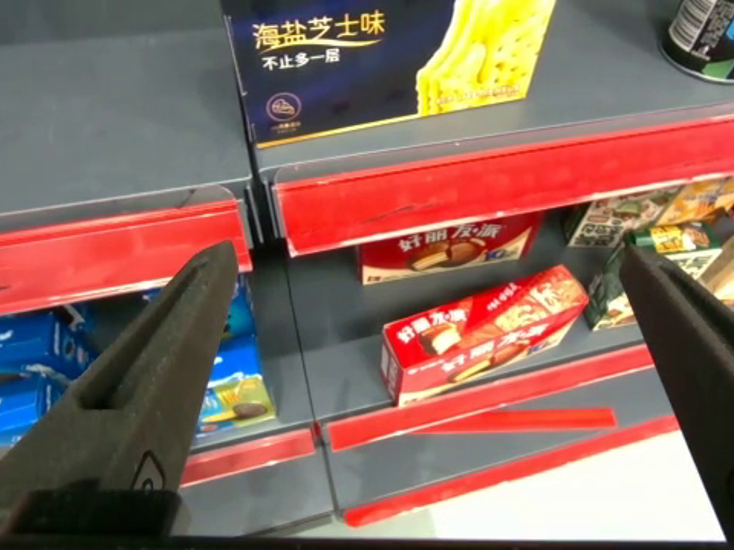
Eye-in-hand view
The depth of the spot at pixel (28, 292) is 271 mm.
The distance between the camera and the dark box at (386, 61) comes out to 258 mm.
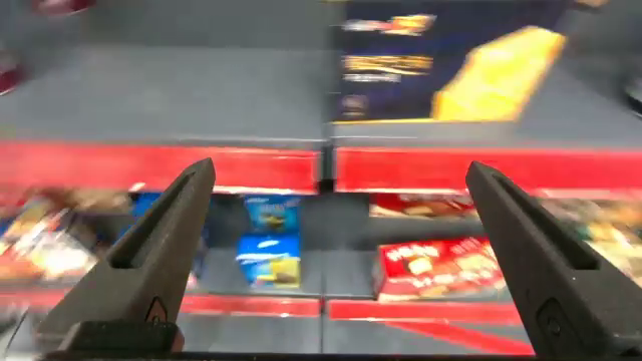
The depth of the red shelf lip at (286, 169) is 309 mm.
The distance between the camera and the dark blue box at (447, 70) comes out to 261 mm.
